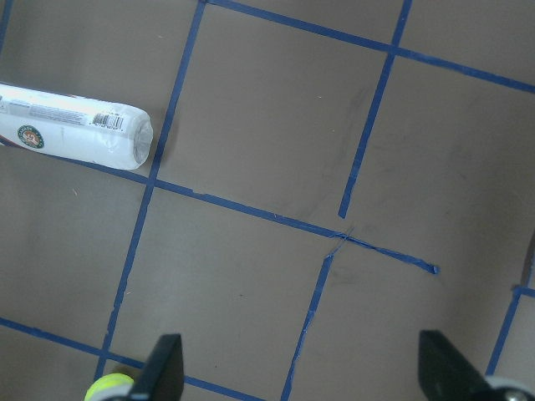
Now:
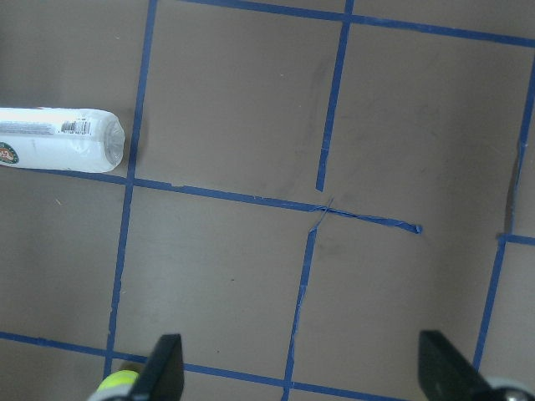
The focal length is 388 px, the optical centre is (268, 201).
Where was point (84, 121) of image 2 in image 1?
[117, 116]
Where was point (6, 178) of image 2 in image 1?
[25, 161]
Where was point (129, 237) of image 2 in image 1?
[142, 238]
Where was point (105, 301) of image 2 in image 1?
[108, 299]
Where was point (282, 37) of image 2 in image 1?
[325, 59]
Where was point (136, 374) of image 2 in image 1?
[130, 378]
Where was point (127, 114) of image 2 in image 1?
[158, 114]
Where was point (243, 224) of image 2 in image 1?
[260, 240]
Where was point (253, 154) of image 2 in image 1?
[280, 172]
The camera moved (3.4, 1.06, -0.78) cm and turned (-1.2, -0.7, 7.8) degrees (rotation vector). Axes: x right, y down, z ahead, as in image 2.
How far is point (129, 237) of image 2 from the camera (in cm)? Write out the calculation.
Same point in image 1: (142, 238)
Lens distortion: small
With the camera's turn undone = (142, 238) rotated by (1.2, 0.7, -7.8) degrees = (153, 246)
Parallax in x = 153 − 129 = 24 px
Pixels from centre = 153 − 268 = -115 px
Depth = (focal length × move right − pixels from centre × move ahead) ÷ parallax = (388 × 3.4 − (-115) × (-0.78)) ÷ 24 = (1319.2 − 89.7) ÷ 24 = 1229.5 ÷ 24 = 51.2 cm
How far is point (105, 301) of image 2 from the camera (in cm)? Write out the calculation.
Same point in image 1: (108, 299)
Lens distortion: small
With the camera's turn undone = (108, 299) rotated by (1.2, 0.7, -7.8) degrees = (128, 310)
Parallax in x = 128 − 105 = 23 px
Pixels from centre = 128 − 268 = -140 px
Depth = (focal length × move right − pixels from centre × move ahead) ÷ parallax = (388 × 3.4 − (-140) × (-0.78)) ÷ 23 = (1319.2 − 109.2) ÷ 23 = 1210 ÷ 23 = 52.6 cm
